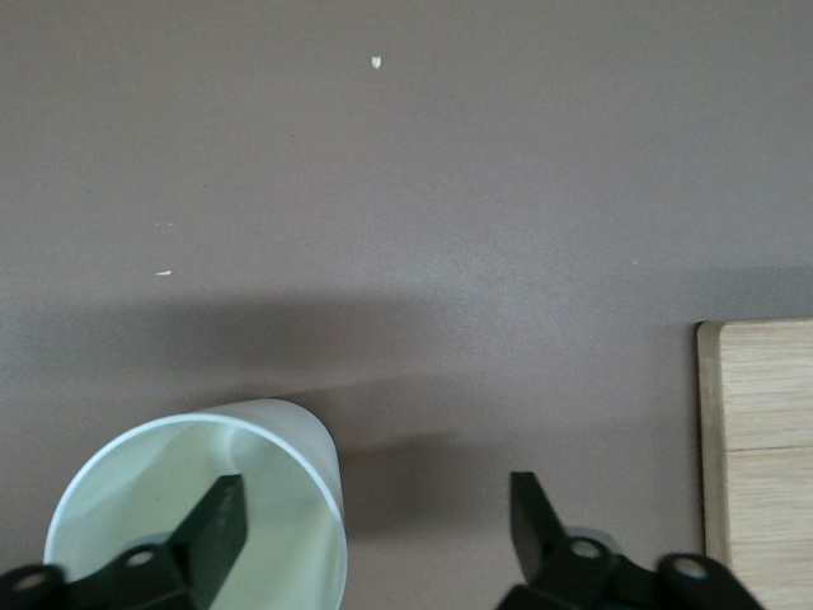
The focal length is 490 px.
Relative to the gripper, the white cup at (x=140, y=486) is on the left.
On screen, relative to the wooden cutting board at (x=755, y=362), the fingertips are lower.
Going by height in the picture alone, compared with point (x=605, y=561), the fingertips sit higher.
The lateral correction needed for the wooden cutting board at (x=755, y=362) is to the right.
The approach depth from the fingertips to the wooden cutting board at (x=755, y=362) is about 3.9 cm.
